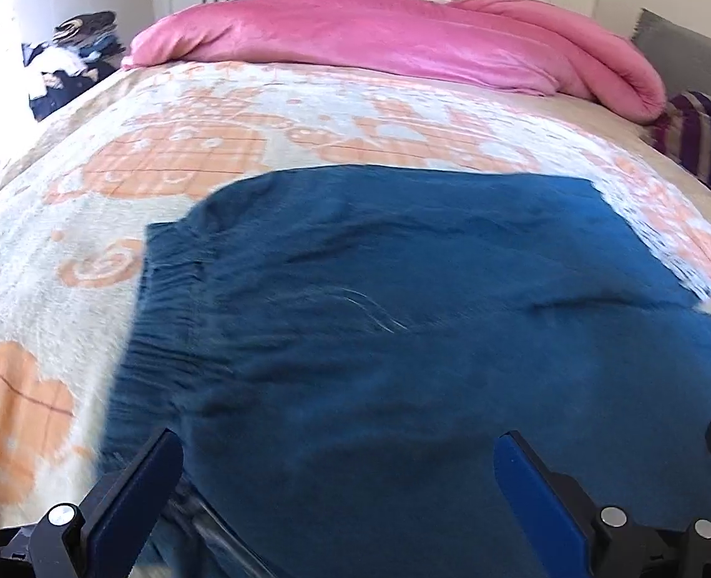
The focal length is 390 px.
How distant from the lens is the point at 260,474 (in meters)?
0.13

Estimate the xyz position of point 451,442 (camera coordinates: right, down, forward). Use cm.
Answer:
(4.3, 6.6, 15.4)

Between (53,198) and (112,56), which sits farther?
(112,56)

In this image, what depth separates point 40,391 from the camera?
152mm

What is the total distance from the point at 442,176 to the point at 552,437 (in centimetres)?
24.1

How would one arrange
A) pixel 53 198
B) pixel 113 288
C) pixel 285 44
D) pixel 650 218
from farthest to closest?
pixel 285 44, pixel 650 218, pixel 53 198, pixel 113 288

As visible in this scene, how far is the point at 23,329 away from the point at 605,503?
1.150 feet

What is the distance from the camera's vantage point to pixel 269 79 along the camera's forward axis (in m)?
0.57

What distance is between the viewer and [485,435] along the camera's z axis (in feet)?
0.52

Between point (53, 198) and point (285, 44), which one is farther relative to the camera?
point (285, 44)

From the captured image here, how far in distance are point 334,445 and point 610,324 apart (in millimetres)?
205

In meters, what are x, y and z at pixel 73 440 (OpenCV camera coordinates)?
(-0.135, 0.070, 0.136)

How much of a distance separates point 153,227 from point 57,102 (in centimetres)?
149.9

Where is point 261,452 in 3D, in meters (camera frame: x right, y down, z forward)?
(-0.036, 0.063, 0.137)

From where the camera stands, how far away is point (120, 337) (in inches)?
7.27

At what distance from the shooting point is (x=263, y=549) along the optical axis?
10.5 cm

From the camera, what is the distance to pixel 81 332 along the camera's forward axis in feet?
0.60

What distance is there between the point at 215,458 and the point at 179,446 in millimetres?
36

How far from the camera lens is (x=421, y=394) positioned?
170 millimetres

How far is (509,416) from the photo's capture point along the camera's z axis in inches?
6.56

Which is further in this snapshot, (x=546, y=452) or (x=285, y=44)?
(x=285, y=44)

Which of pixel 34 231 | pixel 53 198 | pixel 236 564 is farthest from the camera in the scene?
pixel 53 198

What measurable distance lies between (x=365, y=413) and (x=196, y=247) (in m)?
0.14
